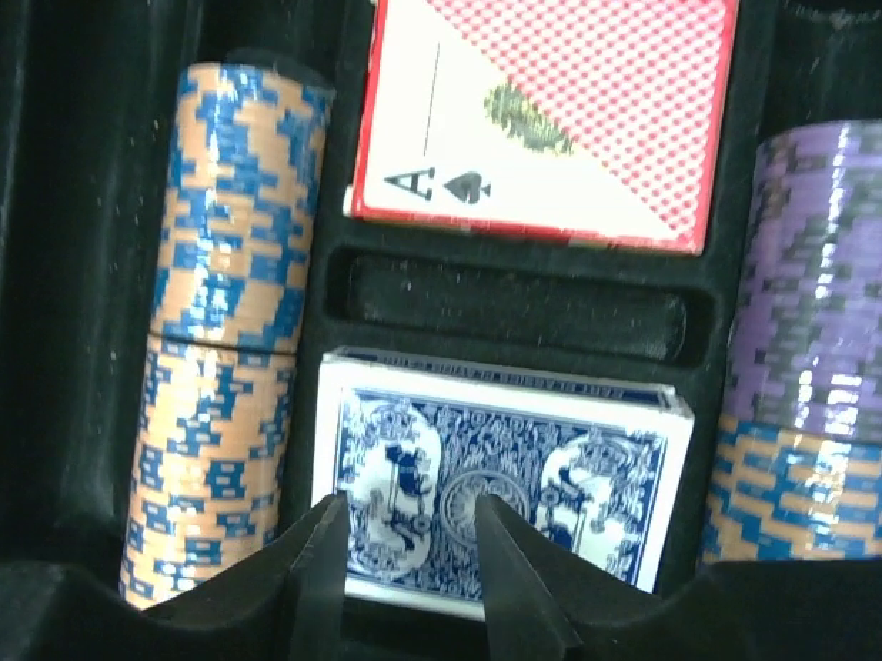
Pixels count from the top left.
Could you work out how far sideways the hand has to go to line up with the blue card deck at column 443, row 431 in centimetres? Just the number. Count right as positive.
0.8
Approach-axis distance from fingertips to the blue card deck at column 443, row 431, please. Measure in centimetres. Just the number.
1.6
